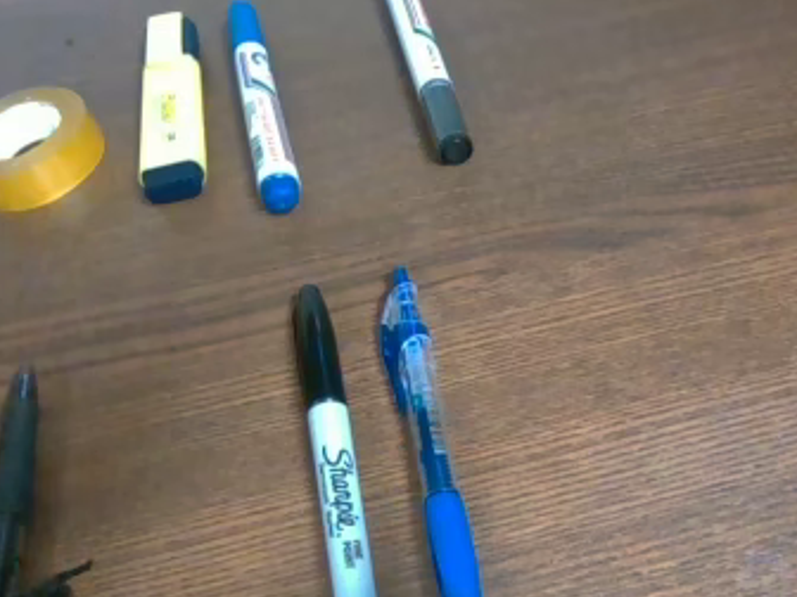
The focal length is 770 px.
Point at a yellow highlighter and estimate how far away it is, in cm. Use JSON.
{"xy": [171, 152], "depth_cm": 30.3}
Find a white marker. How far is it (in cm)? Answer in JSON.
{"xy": [349, 562], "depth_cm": 20.5}
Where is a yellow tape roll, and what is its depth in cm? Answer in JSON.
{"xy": [29, 145], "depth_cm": 30.9}
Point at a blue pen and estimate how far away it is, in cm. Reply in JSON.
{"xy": [404, 332], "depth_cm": 25.1}
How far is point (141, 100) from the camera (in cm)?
35.0
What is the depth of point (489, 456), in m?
0.233
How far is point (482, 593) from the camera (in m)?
0.208
